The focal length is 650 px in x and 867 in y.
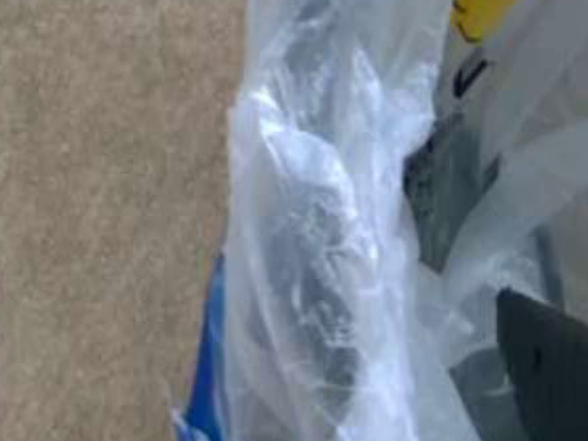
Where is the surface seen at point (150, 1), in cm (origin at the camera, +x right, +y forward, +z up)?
(-8.5, 38.3, 9.6)

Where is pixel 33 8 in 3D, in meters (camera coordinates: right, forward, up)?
(-0.151, 0.368, 0.093)

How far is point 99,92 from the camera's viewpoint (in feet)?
1.21

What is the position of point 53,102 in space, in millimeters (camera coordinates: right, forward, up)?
(-138, 361, 51)

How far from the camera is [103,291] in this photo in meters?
0.35

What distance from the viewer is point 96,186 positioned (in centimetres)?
35.9

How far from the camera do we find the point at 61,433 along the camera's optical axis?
0.33 meters

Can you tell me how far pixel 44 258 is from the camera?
345mm

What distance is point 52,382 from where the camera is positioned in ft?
1.10

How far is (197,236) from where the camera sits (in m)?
0.37

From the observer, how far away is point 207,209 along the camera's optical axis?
37.0 cm

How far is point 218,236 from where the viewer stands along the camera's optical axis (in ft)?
1.21
